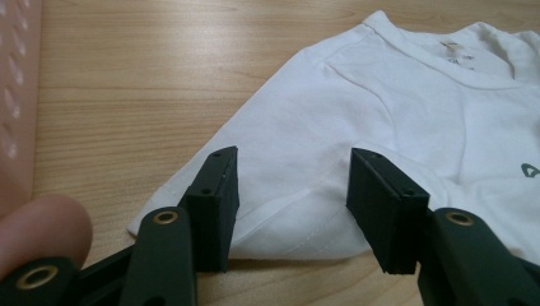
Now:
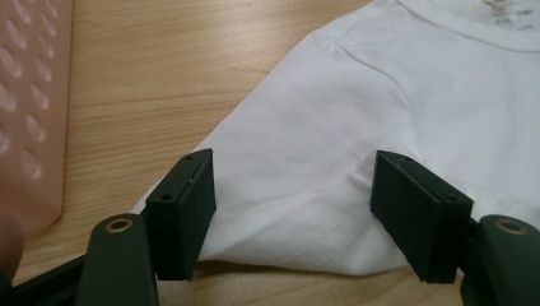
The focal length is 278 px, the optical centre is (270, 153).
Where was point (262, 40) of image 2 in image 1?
[247, 45]
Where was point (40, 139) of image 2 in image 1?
[15, 116]
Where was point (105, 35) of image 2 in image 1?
[80, 16]
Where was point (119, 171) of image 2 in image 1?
[98, 159]
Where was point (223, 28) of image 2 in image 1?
[208, 28]
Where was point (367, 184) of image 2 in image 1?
[345, 183]
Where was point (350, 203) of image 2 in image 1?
[330, 201]
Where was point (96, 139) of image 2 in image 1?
[71, 124]
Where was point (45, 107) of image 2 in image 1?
[19, 82]
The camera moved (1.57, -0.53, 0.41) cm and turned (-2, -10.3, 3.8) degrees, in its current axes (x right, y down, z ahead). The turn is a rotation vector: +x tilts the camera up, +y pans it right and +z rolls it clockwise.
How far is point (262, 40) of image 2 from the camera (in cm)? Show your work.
Match in image 1: (247, 45)
Lens distortion: small
With the camera's turn undone = (247, 45) rotated by (2, 10.3, -3.8) degrees = (290, 34)
Parallax in x = 290 − 262 = 28 px
Pixels from centre = 290 − 270 = 20 px
Depth = (focal length × move right − pixels from centre × move ahead) ÷ parallax = (278 × 1.57 − 20 × 0.41) ÷ 28 = (436.46 − 8.2) ÷ 28 = 428.26 ÷ 28 = 15.3 cm
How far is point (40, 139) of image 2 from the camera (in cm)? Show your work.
Match in image 1: (15, 116)
Lens distortion: small
With the camera's turn undone = (15, 116) rotated by (2, 10.3, -3.8) degrees = (92, 125)
Parallax in x = 92 − 40 = 52 px
Pixels from centre = 92 − 270 = -178 px
Depth = (focal length × move right − pixels from centre × move ahead) ÷ parallax = (278 × 1.57 − (-178) × 0.41) ÷ 52 = (436.46 − (-72.98)) ÷ 52 = 509.44 ÷ 52 = 9.8 cm
